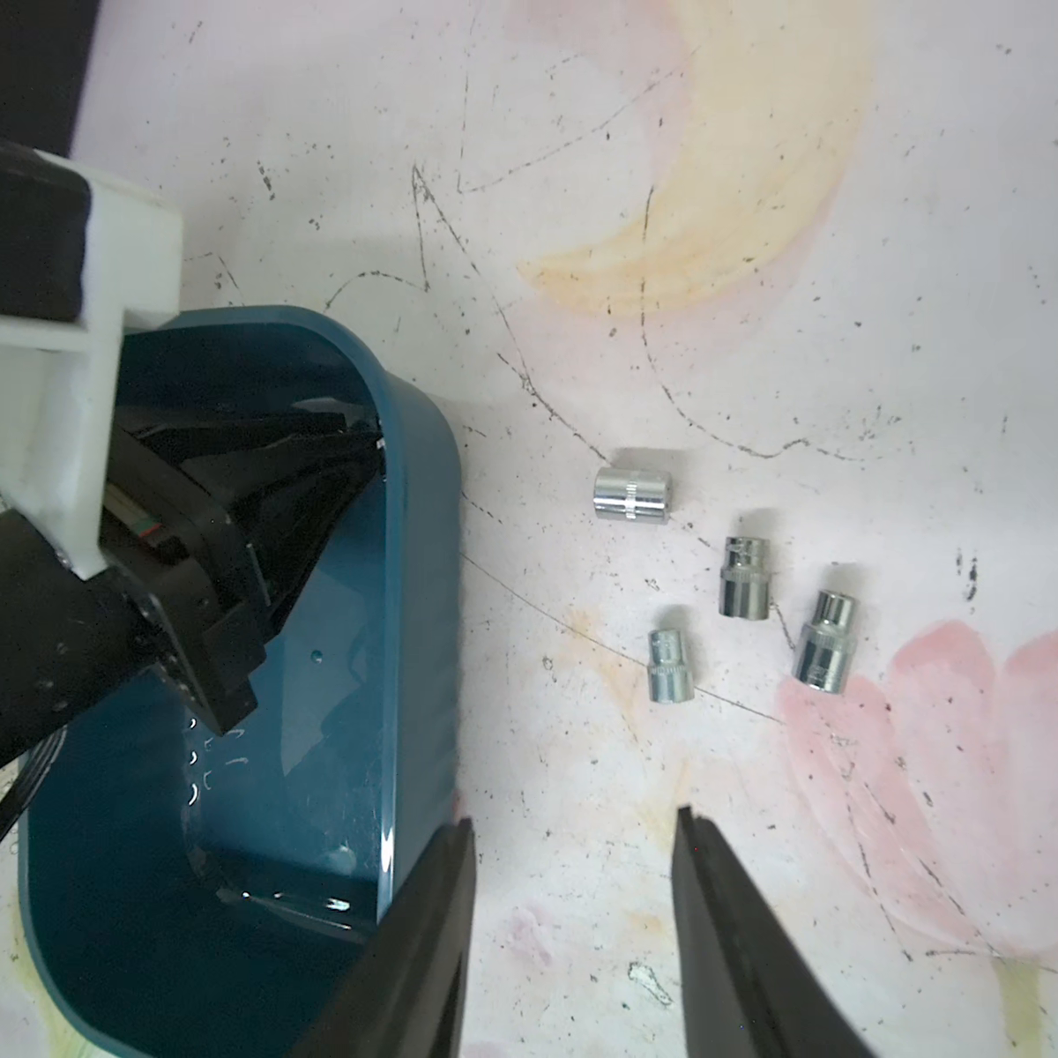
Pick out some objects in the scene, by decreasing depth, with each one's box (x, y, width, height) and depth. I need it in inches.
blue plastic bin: [20, 308, 439, 750], 10.6 in
silver metal socket: [592, 467, 79, 56], 8.2 in
silver metal socket: [648, 629, 45, 74], 8.2 in
silver metal socket: [719, 537, 51, 84], 7.8 in
silver metal socket: [793, 590, 63, 104], 7.5 in

